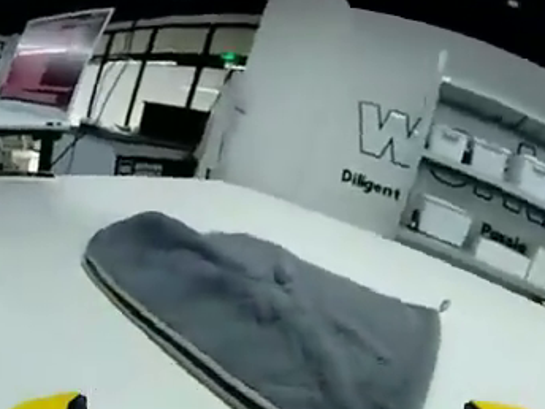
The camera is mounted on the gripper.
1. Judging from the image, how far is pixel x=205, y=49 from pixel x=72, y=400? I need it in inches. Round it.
Roughly 185 in.
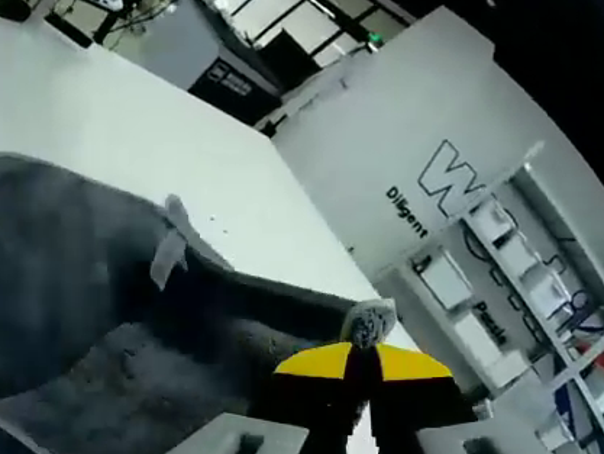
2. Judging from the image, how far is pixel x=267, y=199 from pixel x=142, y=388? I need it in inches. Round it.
Roughly 23 in.
